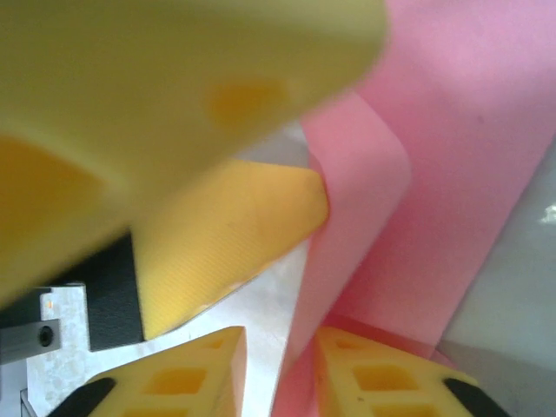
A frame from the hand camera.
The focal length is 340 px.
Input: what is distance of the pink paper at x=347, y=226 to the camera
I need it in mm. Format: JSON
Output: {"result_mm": 95}
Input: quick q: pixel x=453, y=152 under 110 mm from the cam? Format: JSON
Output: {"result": true}
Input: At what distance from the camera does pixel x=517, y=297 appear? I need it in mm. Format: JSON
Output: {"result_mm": 70}
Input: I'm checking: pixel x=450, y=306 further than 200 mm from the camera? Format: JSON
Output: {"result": false}
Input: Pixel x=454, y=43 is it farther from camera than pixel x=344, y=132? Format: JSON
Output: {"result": false}
